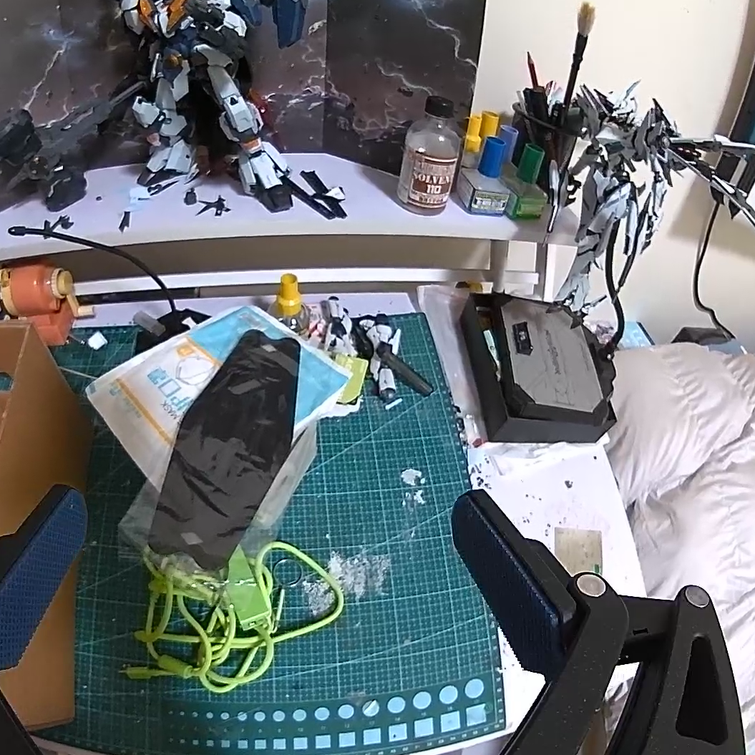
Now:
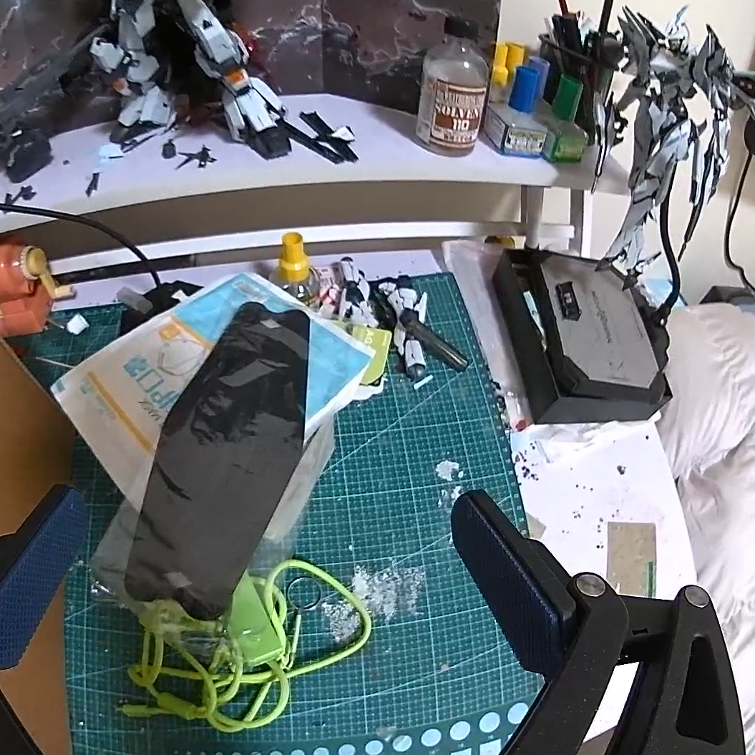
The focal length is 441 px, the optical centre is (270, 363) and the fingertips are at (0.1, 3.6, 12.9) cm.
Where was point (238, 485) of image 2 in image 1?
[238, 474]
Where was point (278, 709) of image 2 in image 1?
[263, 670]
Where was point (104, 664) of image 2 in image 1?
[111, 632]
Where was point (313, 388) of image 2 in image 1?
[301, 399]
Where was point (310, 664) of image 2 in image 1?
[291, 632]
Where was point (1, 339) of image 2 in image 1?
[45, 346]
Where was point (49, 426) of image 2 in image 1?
[76, 424]
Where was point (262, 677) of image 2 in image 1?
[250, 641]
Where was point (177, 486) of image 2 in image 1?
[190, 472]
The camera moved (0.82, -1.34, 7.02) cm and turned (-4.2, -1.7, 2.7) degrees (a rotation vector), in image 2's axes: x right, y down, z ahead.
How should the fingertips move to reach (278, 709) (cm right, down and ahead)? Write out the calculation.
In image 1: (263, 670)
Lens distortion: too large to triangulate
Depth by eye ≈ 20.6 cm
Right of the camera ≈ 0.5 cm
Down from the camera ≈ 21.0 cm
From the fingertips = (right, down, depth) - fingertips = (0.5, 21.0, 20.6) - (0.1, 3.6, 12.9) = (0.4, 17.4, 7.7) cm
Between the fingers? no
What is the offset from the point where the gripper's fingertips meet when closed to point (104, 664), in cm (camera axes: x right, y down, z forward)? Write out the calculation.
In image 1: (111, 632)
Lens distortion: too large to triangulate
Depth by eye ≈ 25.3 cm
Right of the camera ≈ -12.3 cm
Down from the camera ≈ 22.3 cm
From the fingertips = (right, down, depth) - fingertips = (-12.3, 22.3, 25.3) - (0.1, 3.6, 12.9) = (-12.4, 18.7, 12.4) cm
Between the fingers? no
